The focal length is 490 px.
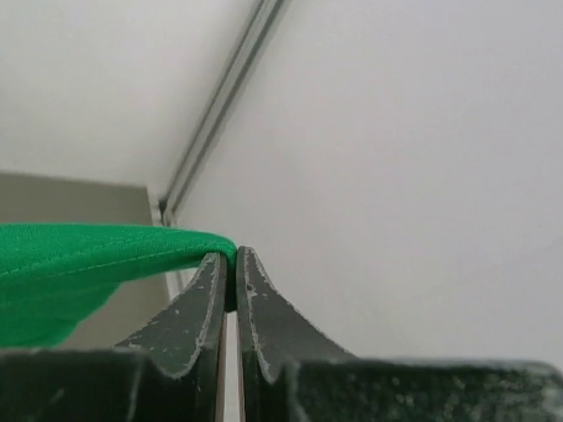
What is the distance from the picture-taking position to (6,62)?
0.565 meters

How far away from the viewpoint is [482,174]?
1.179 ft

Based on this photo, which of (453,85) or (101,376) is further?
(453,85)

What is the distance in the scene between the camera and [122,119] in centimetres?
68.7

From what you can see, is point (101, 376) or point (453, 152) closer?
point (101, 376)

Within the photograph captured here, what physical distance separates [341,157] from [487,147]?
0.517 feet

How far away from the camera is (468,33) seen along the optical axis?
37.8 cm

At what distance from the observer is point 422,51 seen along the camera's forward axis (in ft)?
1.357

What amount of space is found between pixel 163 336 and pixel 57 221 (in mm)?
671

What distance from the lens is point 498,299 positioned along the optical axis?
0.342m

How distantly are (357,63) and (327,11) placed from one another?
9.0 centimetres

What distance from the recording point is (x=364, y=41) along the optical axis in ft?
1.556

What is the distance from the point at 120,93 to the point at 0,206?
0.231m

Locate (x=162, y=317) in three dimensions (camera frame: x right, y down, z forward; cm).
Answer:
(-2.2, 2.0, 9.0)

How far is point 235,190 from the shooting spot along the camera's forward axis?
66.5 centimetres

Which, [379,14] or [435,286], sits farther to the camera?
[379,14]

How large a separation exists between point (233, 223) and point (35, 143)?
0.313m

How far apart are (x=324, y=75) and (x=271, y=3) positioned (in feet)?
0.506

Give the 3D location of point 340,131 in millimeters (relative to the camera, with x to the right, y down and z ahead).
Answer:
(59, -81, 493)

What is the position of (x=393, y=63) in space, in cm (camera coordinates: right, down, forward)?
(10.1, -13.4, 44.1)

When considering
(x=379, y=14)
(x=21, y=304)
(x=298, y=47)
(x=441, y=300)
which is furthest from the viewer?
(x=298, y=47)

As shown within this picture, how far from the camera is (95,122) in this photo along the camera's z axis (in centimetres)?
67.7

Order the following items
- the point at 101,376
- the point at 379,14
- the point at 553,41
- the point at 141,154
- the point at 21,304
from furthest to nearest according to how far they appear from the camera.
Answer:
the point at 141,154 > the point at 379,14 > the point at 553,41 > the point at 21,304 > the point at 101,376
